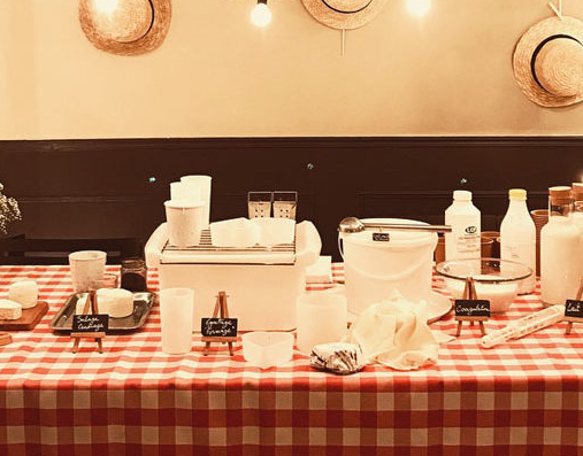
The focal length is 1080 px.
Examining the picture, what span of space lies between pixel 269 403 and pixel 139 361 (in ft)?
0.95

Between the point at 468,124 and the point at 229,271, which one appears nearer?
the point at 229,271

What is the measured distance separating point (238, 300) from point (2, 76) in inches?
90.2

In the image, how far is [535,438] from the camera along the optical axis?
1925 millimetres

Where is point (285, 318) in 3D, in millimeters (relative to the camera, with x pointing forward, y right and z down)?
(2218, -12, 187)

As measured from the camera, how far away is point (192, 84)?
4.15 meters

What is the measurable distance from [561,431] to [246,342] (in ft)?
1.94

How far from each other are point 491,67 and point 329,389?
250 cm

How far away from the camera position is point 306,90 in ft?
13.7

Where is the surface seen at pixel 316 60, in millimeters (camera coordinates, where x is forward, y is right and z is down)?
(4140, 98, -647)

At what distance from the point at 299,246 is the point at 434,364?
48cm

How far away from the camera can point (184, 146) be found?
13.6 ft

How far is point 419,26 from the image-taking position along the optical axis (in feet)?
13.5

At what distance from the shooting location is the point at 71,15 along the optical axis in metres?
4.09

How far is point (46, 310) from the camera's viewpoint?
7.88 ft

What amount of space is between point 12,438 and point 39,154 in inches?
93.5

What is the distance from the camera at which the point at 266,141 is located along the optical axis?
416 cm

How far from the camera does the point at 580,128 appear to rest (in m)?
4.15

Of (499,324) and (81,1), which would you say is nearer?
(499,324)

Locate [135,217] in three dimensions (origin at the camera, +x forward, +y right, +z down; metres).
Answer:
(4.18, -0.61, -0.04)

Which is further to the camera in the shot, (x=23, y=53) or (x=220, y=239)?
(x=23, y=53)
